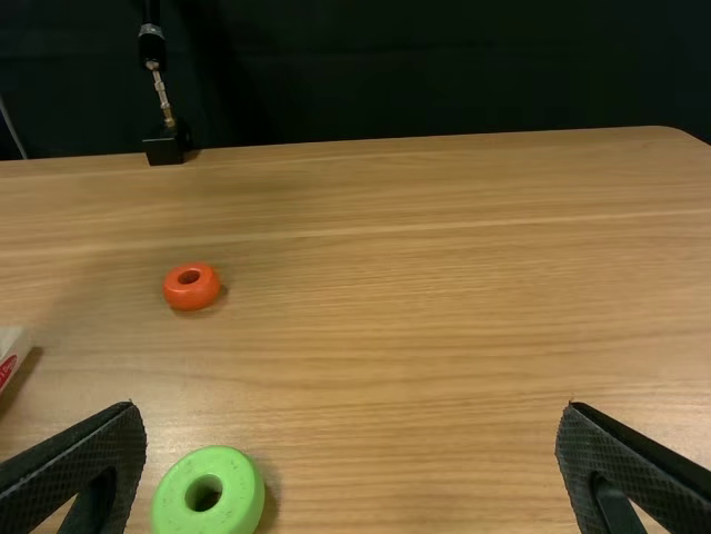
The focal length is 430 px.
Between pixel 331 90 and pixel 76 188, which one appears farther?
pixel 331 90

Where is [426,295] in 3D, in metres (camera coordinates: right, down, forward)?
(0.061, 0.021, 0.339)

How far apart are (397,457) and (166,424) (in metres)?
0.139

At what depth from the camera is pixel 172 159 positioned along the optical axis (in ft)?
1.846

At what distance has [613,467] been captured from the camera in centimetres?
7.4

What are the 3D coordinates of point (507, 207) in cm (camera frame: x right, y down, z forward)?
(16.2, -6.3, 44.0)

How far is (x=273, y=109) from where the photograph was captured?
685 mm

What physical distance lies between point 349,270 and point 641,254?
0.252 metres

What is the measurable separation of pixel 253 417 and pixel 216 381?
41 millimetres

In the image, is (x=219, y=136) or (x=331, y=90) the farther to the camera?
(x=219, y=136)

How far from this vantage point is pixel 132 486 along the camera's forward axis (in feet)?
0.301

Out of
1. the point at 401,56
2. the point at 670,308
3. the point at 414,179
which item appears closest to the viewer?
the point at 670,308

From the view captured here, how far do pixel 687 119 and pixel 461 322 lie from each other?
0.631 m

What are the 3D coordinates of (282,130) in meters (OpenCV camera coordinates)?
(-0.107, -0.226, 0.705)

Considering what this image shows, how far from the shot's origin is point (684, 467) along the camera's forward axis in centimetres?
6.3

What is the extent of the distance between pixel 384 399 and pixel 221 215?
28.1 cm

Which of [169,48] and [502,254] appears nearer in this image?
[502,254]

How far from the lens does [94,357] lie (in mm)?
303

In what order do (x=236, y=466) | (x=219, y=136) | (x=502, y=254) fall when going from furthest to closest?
(x=219, y=136) → (x=502, y=254) → (x=236, y=466)

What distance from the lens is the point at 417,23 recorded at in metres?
0.609

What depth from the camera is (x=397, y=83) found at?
2.153 feet

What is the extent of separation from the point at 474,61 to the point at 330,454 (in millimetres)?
602

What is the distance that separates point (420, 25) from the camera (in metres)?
0.609
